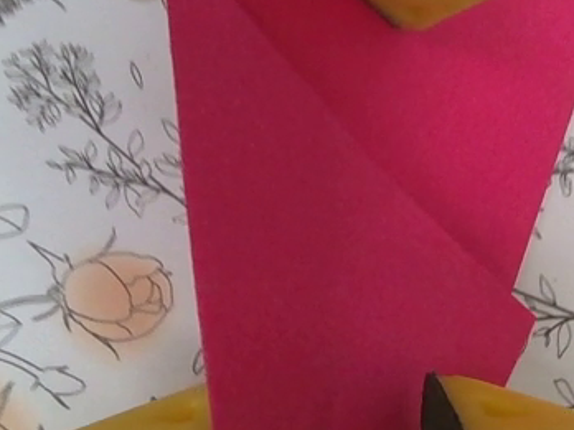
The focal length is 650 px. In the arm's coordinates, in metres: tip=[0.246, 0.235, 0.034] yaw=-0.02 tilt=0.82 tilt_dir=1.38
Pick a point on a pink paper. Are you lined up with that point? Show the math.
Pink paper: at (327, 264)
Going straight down, the gripper lands at: (334, 407)
Offset right in the picture ≈ -0.001 m
Offset up in the picture ≈ 0.021 m
Picture right, in the arm's axes = (cos(yaw), sin(yaw)) = (cos(-0.02), sin(-0.02)) = (1.000, -0.020)
Picture up, in the arm's axes = (-sin(yaw), cos(yaw)) = (0.020, 1.000)
Move = offset right × picture right + offset up × picture up = -0.001 × (1.000, -0.020) + 0.021 × (0.020, 1.000) = (-0.001, 0.021) m
Target = tip + move = (0.246, 0.235) + (-0.001, 0.021) = (0.245, 0.256) m
Distance to move = √((-0.001)² + 0.021²) = 0.021 m
Lined up (within 0.02 m)? 0.021 ≥ 0.02, so no
